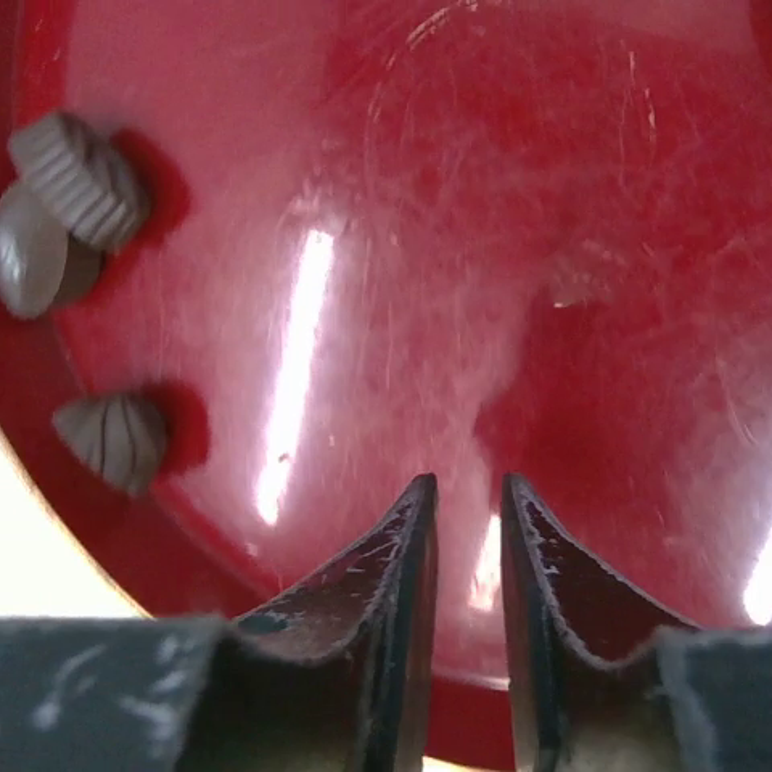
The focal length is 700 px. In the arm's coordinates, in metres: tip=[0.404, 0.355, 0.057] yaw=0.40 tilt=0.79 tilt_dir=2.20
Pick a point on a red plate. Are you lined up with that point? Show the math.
Red plate: at (451, 193)
Going straight down, the gripper lands at: (500, 458)
Offset right in the image ≈ -0.011 m
Offset up in the image ≈ 0.067 m
Image right, in the arm's axes = (cos(yaw), sin(yaw)) = (cos(0.40), sin(0.40)) = (0.921, 0.389)
Image up, in the arm's axes = (-sin(yaw), cos(yaw)) = (-0.389, 0.921)
Move = offset right × image right + offset up × image up = -0.011 × (0.921, 0.389) + 0.067 × (-0.389, 0.921) = (-0.036, 0.057) m
Target = tip + move = (0.404, 0.355) + (-0.036, 0.057) = (0.368, 0.412) m
Length of the move = √((-0.036)² + 0.057²) = 0.067 m
Lined up (within 0.02 m)? 0.067 ≥ 0.02, so no
